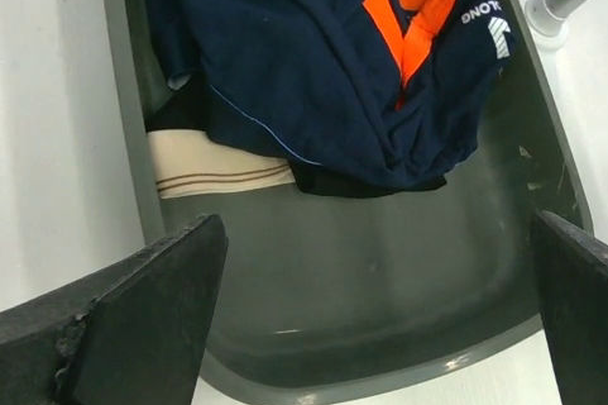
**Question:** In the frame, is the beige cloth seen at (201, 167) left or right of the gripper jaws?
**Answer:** left

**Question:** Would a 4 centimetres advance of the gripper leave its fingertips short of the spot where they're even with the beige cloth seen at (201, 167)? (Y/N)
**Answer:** Y

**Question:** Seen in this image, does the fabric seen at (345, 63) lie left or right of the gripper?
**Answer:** left

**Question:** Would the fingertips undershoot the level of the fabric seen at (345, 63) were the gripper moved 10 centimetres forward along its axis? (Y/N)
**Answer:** Y

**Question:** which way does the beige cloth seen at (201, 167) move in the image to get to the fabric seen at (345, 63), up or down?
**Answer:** up

